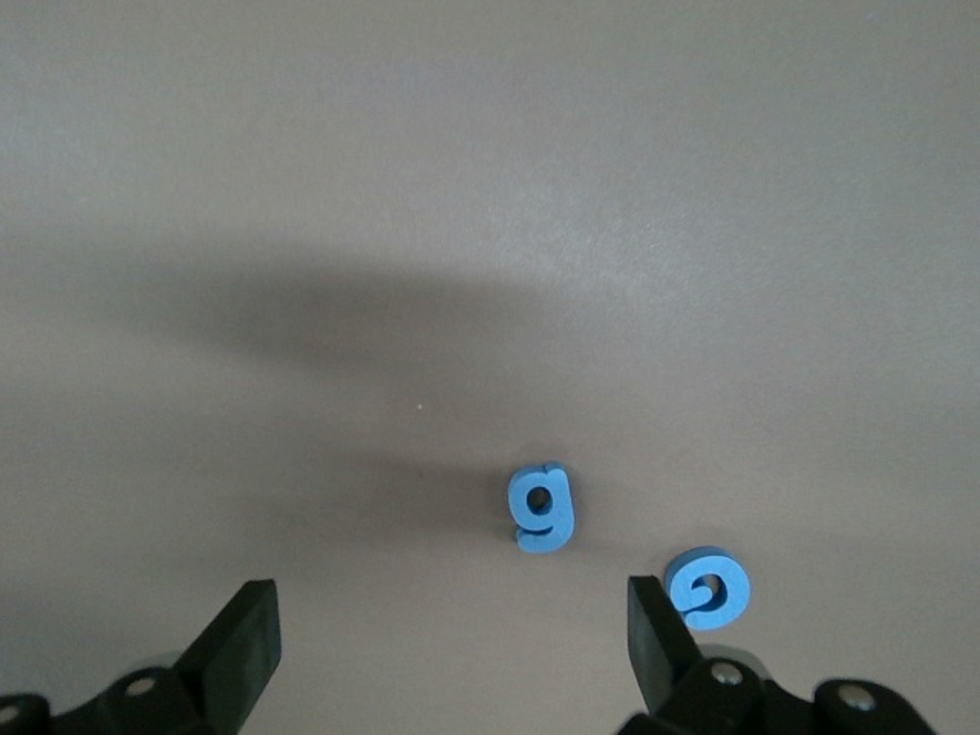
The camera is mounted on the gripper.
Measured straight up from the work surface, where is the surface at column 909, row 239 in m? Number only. 0.000
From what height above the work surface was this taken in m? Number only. 0.219
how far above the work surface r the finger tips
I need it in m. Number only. 0.068
